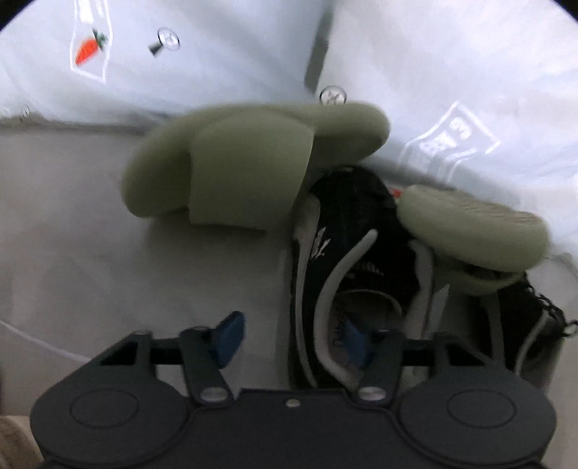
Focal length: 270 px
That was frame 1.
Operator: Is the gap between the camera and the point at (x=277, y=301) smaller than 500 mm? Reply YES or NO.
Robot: YES.
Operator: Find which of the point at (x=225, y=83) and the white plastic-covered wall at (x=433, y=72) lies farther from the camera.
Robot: The point at (x=225, y=83).
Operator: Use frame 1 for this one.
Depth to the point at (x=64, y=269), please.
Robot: 187 mm.
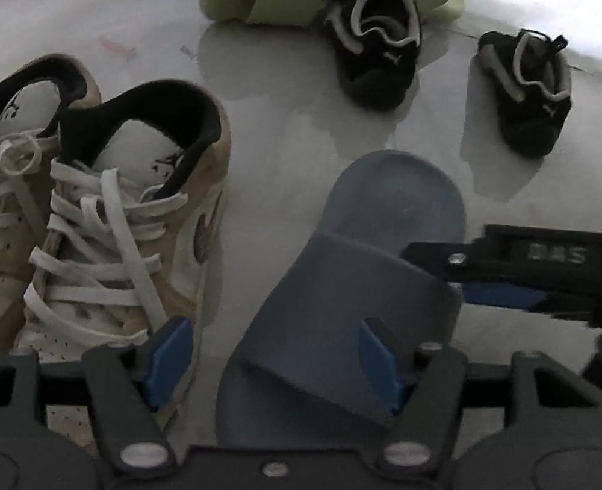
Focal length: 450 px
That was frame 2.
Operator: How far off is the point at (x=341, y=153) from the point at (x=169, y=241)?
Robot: 203 mm.
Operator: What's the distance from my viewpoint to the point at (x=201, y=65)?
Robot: 420 mm.
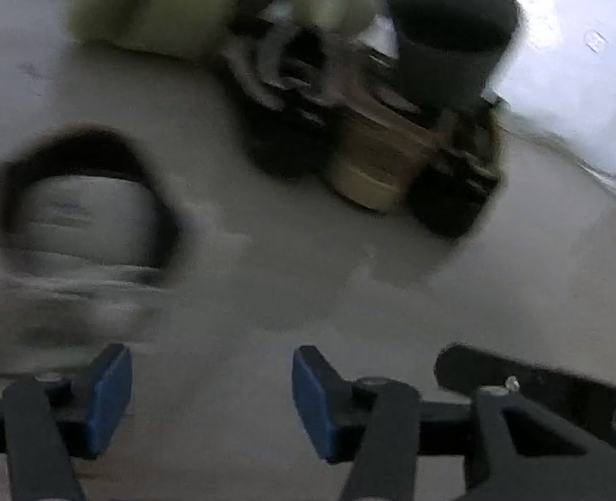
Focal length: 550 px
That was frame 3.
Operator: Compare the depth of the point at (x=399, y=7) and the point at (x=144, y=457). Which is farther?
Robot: The point at (x=399, y=7).
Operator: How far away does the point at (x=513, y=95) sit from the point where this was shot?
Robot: 739 mm.
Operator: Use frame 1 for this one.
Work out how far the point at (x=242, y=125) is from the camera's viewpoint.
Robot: 162 mm.
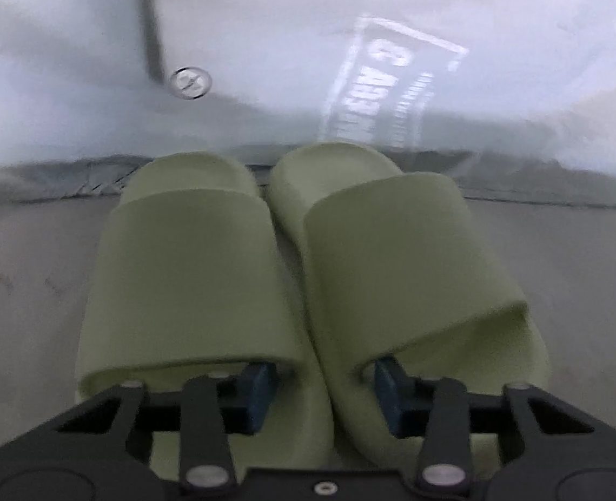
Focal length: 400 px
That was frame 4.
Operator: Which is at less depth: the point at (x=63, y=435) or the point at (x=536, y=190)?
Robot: The point at (x=63, y=435).
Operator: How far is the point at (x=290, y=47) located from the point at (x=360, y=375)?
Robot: 244 mm.
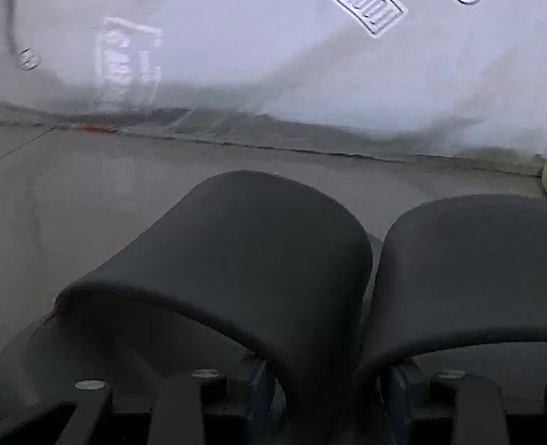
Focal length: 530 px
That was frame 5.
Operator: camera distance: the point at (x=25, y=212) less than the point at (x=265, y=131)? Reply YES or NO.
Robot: YES.
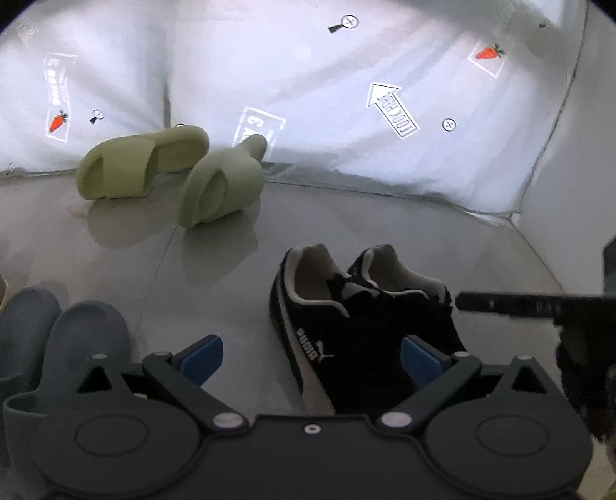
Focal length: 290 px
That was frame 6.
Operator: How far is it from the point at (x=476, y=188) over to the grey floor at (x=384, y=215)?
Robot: 290 mm.
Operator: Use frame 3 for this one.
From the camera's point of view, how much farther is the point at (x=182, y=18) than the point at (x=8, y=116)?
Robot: 87 mm.
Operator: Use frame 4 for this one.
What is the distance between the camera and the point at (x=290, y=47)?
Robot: 276 mm.
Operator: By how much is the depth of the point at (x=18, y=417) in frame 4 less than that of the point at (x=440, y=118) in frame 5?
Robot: 405 mm.
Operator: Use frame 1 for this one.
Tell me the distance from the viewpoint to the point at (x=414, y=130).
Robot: 254 mm.
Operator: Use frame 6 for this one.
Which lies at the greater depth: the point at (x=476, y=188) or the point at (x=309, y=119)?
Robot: The point at (x=476, y=188).
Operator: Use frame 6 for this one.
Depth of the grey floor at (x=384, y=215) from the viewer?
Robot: 521 mm.
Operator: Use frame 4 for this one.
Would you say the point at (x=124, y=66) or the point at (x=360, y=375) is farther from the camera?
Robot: The point at (x=124, y=66).
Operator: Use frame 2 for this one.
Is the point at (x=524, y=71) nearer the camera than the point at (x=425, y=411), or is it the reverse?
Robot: The point at (x=425, y=411).
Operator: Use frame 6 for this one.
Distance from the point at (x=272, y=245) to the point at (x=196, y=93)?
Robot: 323 mm.
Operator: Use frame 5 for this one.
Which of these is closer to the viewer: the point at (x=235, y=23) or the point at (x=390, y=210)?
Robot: The point at (x=390, y=210).
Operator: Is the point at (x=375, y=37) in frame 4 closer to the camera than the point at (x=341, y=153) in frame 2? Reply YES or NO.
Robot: YES.
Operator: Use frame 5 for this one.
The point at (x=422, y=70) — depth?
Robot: 507 mm.
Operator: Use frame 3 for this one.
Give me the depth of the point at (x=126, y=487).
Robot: 229 mm.
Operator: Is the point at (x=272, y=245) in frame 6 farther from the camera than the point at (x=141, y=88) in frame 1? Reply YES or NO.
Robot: YES.
